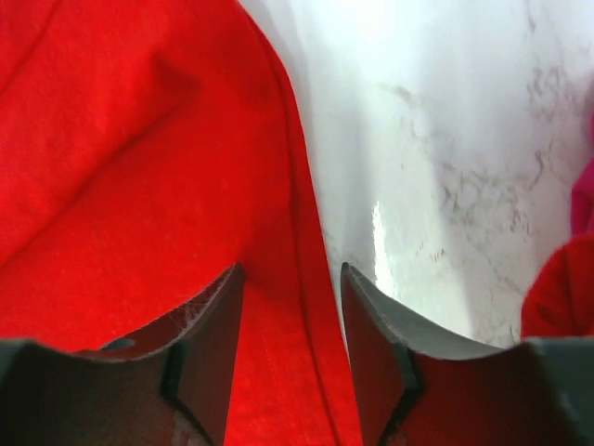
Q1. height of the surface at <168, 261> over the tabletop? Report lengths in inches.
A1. about 0.0 inches

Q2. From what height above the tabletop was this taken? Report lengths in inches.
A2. about 5.7 inches

